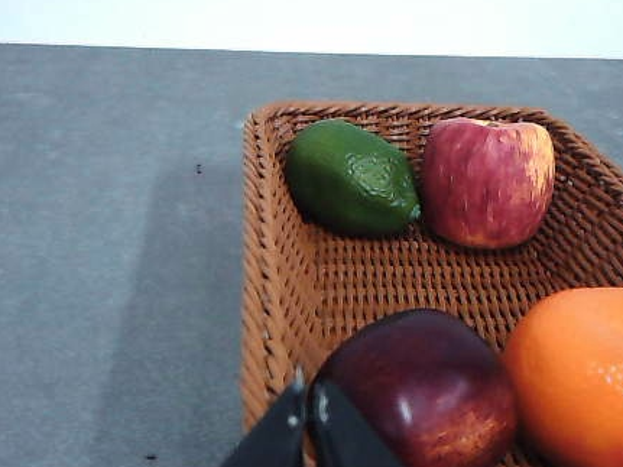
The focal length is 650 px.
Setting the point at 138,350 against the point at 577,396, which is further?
the point at 138,350

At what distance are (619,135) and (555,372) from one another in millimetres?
407

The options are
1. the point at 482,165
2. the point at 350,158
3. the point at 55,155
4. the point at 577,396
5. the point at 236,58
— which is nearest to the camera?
the point at 577,396

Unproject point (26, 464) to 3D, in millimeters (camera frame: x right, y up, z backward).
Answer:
(-108, -88, -250)

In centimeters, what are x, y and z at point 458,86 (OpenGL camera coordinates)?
(14.6, 14.6, -65.1)

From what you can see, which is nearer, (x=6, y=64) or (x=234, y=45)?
(x=6, y=64)

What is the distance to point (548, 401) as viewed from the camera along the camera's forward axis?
0.22 m

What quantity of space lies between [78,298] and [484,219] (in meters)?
0.21

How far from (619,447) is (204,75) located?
52.5cm

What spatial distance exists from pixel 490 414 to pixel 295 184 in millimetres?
202

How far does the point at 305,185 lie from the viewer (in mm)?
369

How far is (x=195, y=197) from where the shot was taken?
16.99 inches

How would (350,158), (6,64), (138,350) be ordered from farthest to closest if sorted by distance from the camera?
(6,64), (350,158), (138,350)

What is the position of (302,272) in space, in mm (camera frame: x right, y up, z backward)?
(-4, -19, -316)

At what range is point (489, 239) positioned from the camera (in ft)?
1.13

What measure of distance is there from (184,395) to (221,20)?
0.50 meters

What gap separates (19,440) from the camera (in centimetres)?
26.0

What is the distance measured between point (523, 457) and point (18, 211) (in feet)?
1.05

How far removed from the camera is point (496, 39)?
28.41 inches

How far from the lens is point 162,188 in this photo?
1.441 feet

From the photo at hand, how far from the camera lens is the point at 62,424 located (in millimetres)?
267

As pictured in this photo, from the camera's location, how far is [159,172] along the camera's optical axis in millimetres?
460

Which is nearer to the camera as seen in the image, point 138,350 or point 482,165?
point 138,350
